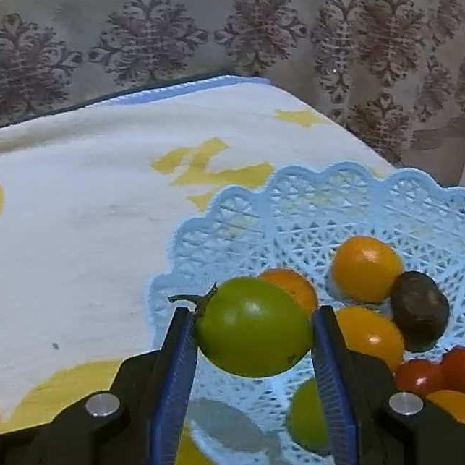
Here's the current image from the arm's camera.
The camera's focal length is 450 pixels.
The dark wrinkled fruit at (421, 311) stays where it is. Does the green tomato at (252, 327) need to be moved left or right to reach it? -> right
Is the green tomato at (252, 327) supposed to come closer to the camera or go farther from the camera to get to the dark wrinkled fruit at (421, 311)? -> farther
Does the green tomato at (252, 327) measure under 14 millimetres across? -> no
